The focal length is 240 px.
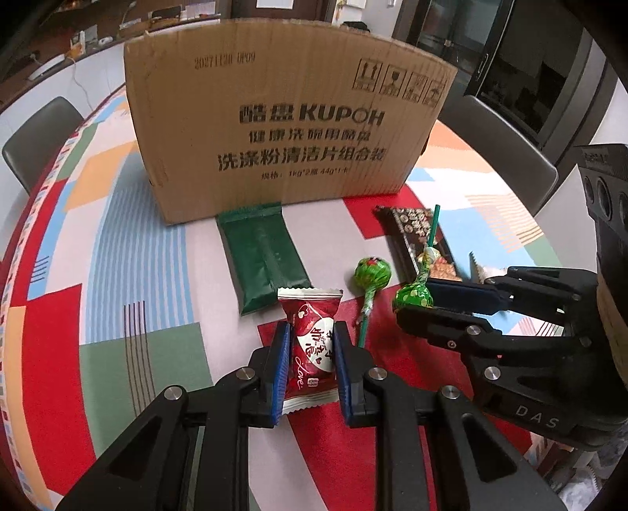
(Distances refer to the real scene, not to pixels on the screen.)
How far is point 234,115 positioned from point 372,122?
96 mm

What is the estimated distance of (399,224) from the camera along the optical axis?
0.641 ft

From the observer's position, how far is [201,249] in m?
0.17

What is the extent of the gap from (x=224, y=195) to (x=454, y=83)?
1.67 metres

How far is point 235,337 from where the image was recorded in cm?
13.7

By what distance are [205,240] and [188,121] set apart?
0.09m

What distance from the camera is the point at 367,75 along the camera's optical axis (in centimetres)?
11.9

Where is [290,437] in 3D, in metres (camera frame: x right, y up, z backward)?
(-0.013, -0.103, -0.108)

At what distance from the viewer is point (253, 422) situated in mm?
64

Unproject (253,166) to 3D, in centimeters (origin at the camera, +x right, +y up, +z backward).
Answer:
(-4.2, 6.2, -15.6)

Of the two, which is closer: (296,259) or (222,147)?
(222,147)

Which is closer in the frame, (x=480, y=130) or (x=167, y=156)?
(x=167, y=156)

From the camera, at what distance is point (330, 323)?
11.3 centimetres

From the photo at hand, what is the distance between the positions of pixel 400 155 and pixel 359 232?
3.10 inches

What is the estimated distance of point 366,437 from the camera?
11.3 cm

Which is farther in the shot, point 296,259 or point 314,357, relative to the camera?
point 296,259

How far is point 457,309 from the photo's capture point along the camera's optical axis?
131mm

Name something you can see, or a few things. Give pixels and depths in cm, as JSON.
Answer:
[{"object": "red candy packet", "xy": [311, 346], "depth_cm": 10.5}, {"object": "cardboard box", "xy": [290, 130], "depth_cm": 14.1}]
